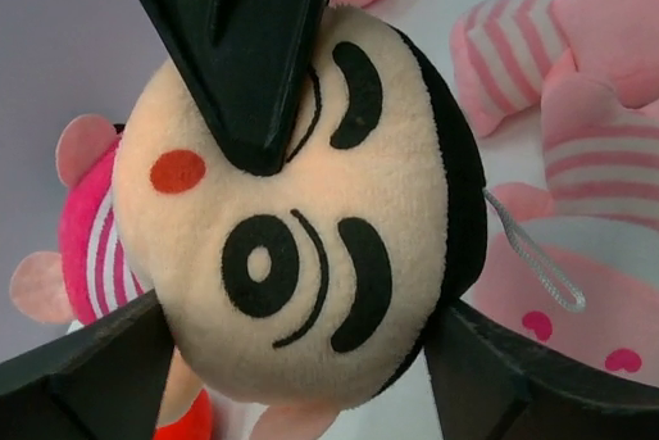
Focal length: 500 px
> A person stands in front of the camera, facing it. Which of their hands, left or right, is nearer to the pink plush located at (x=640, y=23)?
Left
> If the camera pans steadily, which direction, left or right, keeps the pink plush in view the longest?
Right
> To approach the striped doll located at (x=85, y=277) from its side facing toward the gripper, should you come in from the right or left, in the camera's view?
Right
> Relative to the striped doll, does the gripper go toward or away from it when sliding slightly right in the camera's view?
Away from
